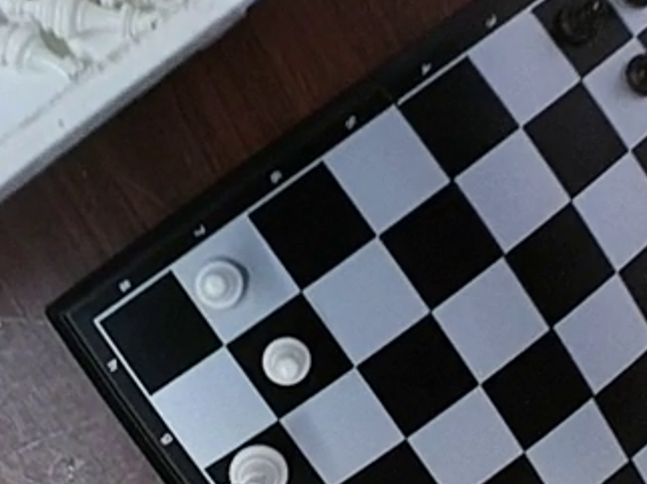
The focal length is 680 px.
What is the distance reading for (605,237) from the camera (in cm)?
23.4

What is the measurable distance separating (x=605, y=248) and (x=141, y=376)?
0.558ft

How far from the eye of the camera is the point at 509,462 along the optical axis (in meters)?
0.231

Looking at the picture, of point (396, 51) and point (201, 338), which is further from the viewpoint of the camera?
point (396, 51)

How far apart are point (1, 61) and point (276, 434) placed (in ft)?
0.561

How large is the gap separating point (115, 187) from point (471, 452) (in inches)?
6.29

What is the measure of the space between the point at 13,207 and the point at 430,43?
166mm

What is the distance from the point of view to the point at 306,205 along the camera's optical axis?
0.750 ft

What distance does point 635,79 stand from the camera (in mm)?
233

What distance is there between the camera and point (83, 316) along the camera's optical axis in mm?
224

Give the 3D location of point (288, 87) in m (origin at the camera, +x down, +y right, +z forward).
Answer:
(-0.056, -0.012, 0.245)

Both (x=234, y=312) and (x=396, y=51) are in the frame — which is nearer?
(x=234, y=312)

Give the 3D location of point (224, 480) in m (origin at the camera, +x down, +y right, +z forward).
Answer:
(0.083, -0.033, 0.225)

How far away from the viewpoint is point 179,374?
22.5 centimetres

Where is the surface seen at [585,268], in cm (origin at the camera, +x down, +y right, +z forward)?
(1.0, 9.4, 23.4)

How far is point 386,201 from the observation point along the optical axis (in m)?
0.230

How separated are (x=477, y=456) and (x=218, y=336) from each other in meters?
0.101

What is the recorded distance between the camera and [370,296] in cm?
22.9

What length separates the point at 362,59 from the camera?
9.72 inches
